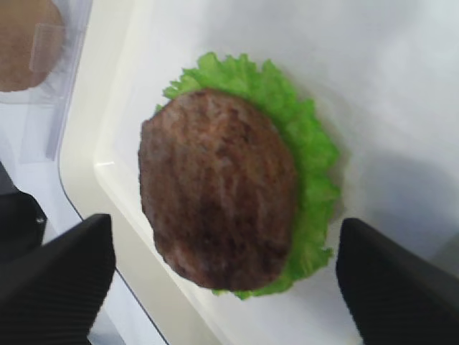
> Give the sideways, vertical and forward/back distances from the fingertips to the patty at (215, 190).
6 millimetres left; 6 millimetres up; 21 millimetres forward
